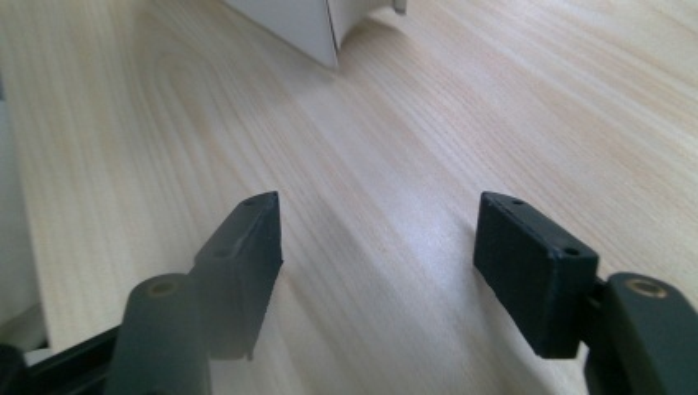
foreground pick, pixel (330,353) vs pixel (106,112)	pixel (330,353)
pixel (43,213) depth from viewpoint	134 mm
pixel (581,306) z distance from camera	66 mm
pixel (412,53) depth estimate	150 mm
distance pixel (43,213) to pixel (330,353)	120 mm
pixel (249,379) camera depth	101 mm
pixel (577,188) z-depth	117 mm
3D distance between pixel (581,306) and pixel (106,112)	181 mm
